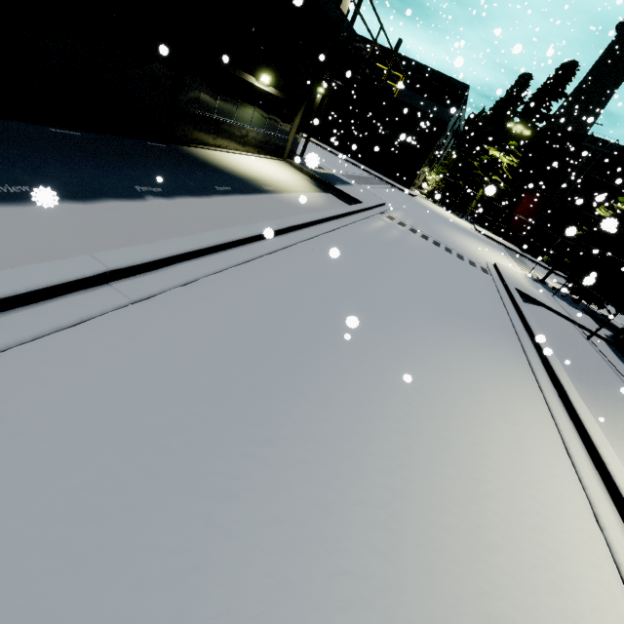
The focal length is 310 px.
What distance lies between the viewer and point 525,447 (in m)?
4.90

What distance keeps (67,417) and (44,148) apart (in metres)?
6.12

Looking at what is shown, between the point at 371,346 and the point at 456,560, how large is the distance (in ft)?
9.92

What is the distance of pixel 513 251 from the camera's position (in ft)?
104

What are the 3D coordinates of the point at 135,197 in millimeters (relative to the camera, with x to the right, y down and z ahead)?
(-3580, -2318, 6312)

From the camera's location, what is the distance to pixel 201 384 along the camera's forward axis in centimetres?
330

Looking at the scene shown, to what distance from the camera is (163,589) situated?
1964 mm

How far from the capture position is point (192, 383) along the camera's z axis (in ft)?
10.7

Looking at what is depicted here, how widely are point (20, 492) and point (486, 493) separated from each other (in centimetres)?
449

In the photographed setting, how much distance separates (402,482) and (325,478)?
945mm

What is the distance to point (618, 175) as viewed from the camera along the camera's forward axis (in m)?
30.8

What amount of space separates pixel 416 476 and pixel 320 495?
130 cm

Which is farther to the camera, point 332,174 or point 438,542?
point 332,174

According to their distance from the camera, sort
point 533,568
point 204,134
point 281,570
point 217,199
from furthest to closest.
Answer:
point 204,134, point 217,199, point 533,568, point 281,570

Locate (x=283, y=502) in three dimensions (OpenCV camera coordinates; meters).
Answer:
(-0.25, 1.65, 2.70)

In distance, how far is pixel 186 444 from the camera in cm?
275

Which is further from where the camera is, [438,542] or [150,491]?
[438,542]

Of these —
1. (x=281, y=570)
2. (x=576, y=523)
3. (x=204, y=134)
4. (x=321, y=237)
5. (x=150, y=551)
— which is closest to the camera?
(x=150, y=551)

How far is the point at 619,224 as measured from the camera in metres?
16.8

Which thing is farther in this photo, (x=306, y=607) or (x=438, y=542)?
(x=438, y=542)

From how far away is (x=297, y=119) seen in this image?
51.6 feet

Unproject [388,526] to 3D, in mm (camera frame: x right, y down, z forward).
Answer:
(716, 2012, 2920)

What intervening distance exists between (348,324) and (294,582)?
2.45m
